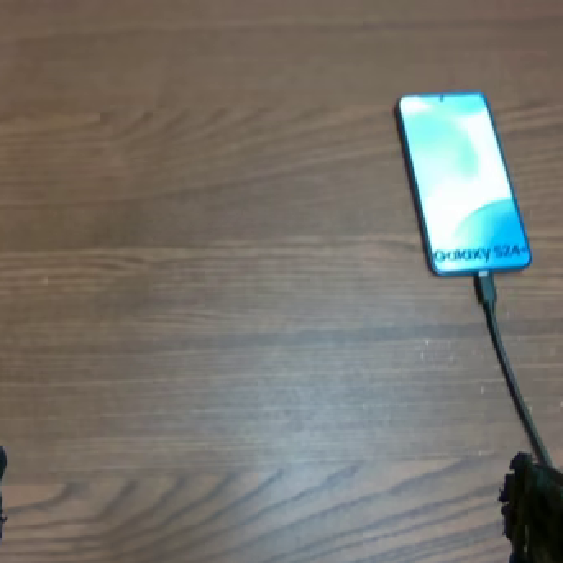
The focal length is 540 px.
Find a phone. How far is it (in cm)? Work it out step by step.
Pixel: (471, 220)
Edges: (413, 193), (508, 172)
Apparent span = sqrt((508 - 413)^2 + (193 - 172)^2) = 97 px
Physical span: about 7.8 cm
Depth = focal length * physical span / apparent span = 540 * 7.8 / 97 = 43.4 cm
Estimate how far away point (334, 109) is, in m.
0.441
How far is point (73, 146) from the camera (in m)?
0.422
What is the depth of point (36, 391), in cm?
35.5
